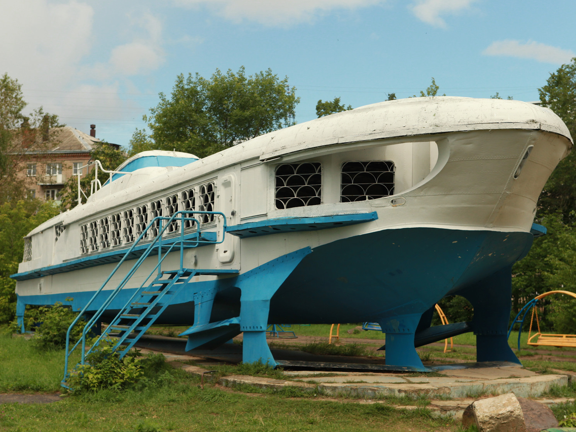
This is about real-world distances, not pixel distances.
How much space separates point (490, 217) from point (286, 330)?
57.2 ft

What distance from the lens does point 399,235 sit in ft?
31.6

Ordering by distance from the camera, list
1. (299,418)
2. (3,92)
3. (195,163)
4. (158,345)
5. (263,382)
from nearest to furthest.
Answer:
(299,418)
(263,382)
(195,163)
(158,345)
(3,92)

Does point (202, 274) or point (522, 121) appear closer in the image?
point (522, 121)

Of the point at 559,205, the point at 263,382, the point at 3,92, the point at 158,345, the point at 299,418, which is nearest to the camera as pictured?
the point at 299,418

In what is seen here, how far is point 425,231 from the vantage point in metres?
9.56

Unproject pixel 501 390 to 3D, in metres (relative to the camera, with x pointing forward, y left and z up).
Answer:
(9.18, -3.08, -2.51)

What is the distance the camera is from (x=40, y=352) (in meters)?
14.2

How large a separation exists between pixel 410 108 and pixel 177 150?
28585 millimetres

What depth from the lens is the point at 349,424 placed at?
757 cm

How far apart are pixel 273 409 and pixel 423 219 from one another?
3.58 meters

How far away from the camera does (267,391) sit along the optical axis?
361 inches

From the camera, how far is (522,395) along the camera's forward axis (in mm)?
9355

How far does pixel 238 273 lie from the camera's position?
11210 mm

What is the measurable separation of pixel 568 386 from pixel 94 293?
11.0 metres

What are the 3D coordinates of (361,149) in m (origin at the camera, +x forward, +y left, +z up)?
(10.21, -1.19, 1.07)

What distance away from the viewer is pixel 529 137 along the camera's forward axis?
9.06 meters

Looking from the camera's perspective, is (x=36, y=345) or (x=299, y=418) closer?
(x=299, y=418)

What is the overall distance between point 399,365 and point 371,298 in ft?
4.12

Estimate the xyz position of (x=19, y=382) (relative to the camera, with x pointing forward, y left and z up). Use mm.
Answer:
(10414, 4470, -2759)

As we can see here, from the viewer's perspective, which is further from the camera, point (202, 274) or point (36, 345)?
point (36, 345)

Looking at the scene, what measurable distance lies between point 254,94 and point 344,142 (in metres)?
27.8

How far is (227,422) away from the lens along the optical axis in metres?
7.61
